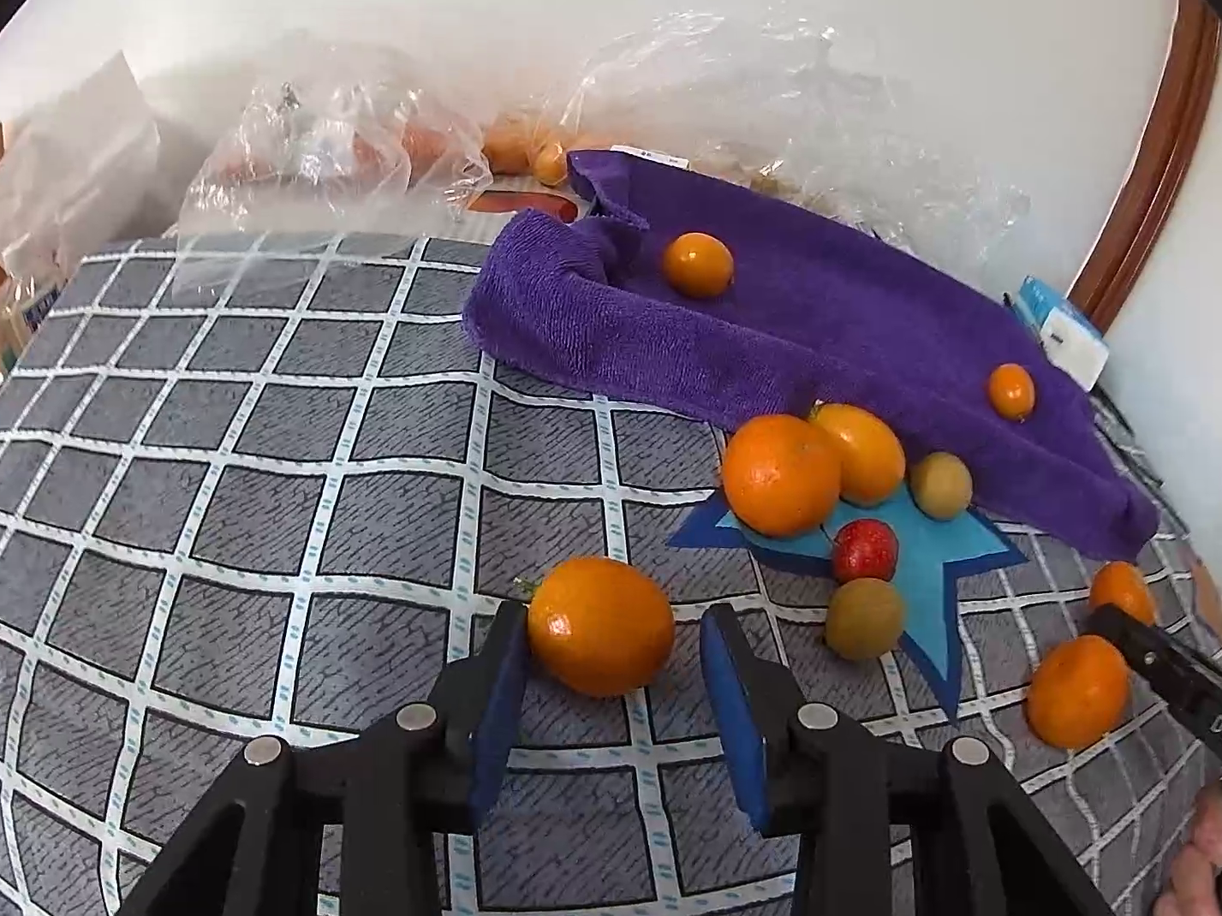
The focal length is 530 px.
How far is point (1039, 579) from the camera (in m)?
0.181
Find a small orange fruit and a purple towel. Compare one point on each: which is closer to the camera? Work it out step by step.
Small orange fruit: pixel (778, 473), depth ≈ 14.7 cm
Purple towel: pixel (826, 312), depth ≈ 27.6 cm
Compare the depths: 14.7 < 27.6
Answer: small orange fruit
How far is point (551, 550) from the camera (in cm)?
14.0
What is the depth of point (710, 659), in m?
0.107
